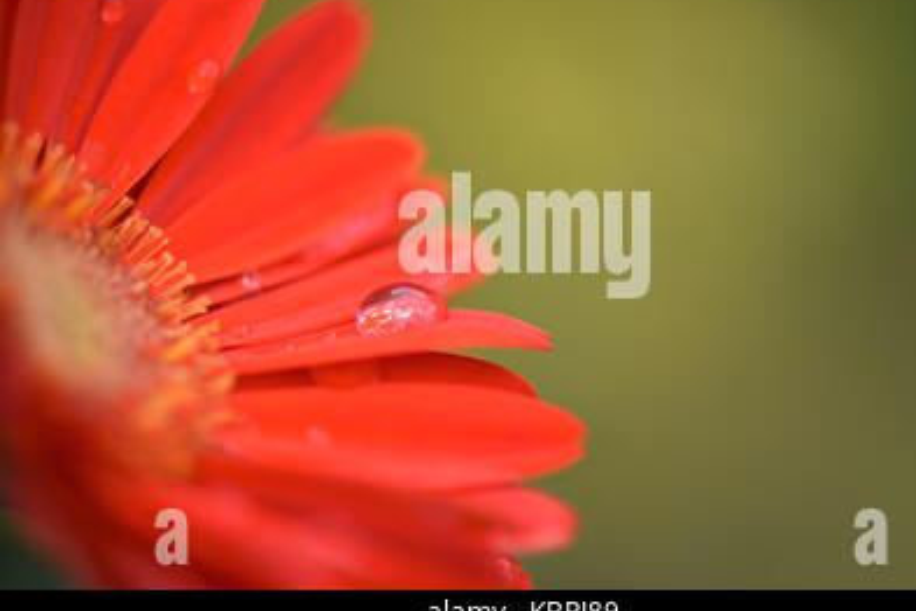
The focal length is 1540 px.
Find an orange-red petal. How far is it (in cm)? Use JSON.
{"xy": [402, 432], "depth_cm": 9.7}
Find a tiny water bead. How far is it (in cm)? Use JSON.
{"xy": [399, 311], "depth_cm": 10.7}
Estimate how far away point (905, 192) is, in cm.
14.3
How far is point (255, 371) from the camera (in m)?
0.102
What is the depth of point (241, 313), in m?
0.109
